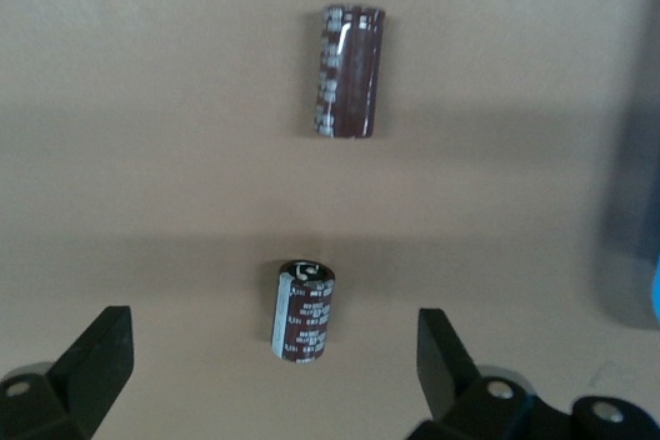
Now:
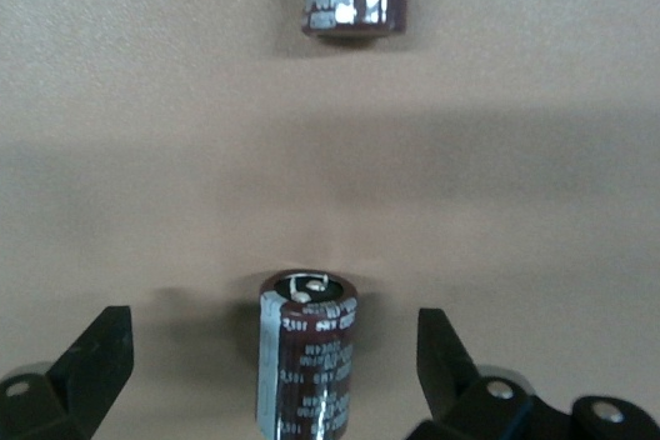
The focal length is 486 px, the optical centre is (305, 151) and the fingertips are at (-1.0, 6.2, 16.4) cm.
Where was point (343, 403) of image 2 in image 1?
[322, 336]
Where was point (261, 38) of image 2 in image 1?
[289, 124]
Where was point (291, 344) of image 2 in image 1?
[295, 302]
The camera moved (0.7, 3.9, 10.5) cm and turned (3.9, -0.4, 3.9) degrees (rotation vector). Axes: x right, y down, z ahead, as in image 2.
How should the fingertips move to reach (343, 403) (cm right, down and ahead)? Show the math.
In image 1: (322, 336)
Lens distortion: small
Corrected for the turn = (322, 336) rotated by (-3.9, 0.4, -3.9) degrees = (340, 373)
Shift in y = 373 - 403 = -30 px
Pixels from centre = 373 - 151 = 222 px
Depth = (focal length · move down - pixels from centre · move ahead) / shift = (486 · 3.9 - 222 · 10.5) / (-30) = (1895.4 - 2331) / (-30) = -435.6 / (-30) = 14.5 cm
Right of the camera = (x - centre x) · depth / focal length = (343 - 305) · 14.5 / 486 = 1.1 cm
Down from the camera = (y - centre y) · depth / focal length = (403 - 151) · 14.5 / 486 = 7.5 cm
From the fingertips = (right, down, depth) - fingertips = (1.1, 7.5, 14.5) - (-1.0, 6.2, 16.4) = (2.1, 1.3, -1.9) cm
Between the fingers? maybe
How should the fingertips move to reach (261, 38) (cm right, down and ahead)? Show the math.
In image 1: (289, 124)
Lens distortion: small
Corrected for the turn = (289, 124) rotated by (-3.9, 0.4, -3.9) degrees = (292, 158)
Shift in y = 158 - 38 = 120 px
Pixels from centre = 158 - 151 = 7 px
Depth = (focal length · move down - pixels from centre · move ahead) / shift = (486 · 3.9 - 7 · 10.5) / 120 = (1895.4 - 73.5) / 120 = 1821.9 / 120 = 15.2 cm
Right of the camera = (x - centre x) · depth / focal length = (261 - 305) · 15.2 / 486 = -1.4 cm
Down from the camera = (y - centre y) · depth / focal length = (38 - 151) · 15.2 / 486 = -3.5 cm
From the fingertips = (right, down, depth) - fingertips = (-1.4, -3.5, 15.2) - (-1.0, 6.2, 16.4) = (-0.4, -9.7, -1.2) cm
Between the fingers? no
